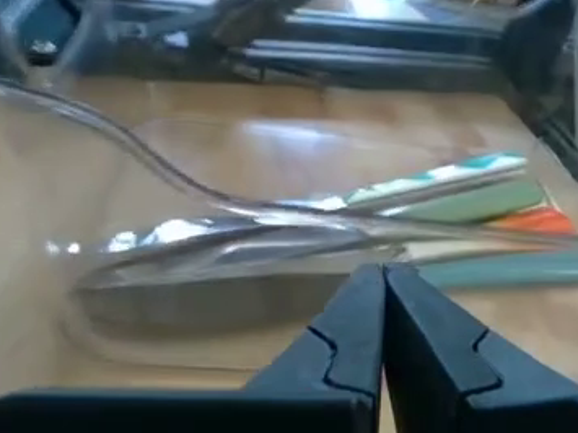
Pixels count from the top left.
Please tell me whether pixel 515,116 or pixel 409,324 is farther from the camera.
pixel 515,116

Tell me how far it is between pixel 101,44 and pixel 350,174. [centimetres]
16.2 cm

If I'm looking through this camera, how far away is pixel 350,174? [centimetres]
27.7 cm

